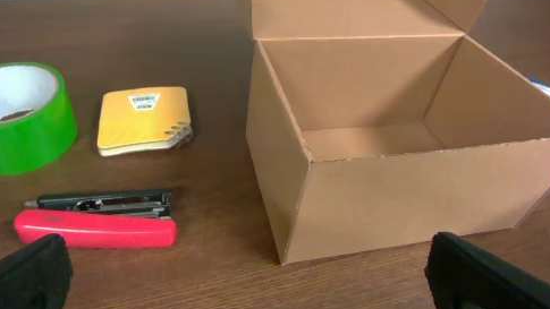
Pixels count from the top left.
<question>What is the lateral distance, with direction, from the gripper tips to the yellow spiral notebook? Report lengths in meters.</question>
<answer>0.098 left</answer>
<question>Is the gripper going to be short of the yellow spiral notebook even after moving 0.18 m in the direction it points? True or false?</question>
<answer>True.</answer>
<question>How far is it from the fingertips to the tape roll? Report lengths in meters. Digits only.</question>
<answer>0.334</answer>
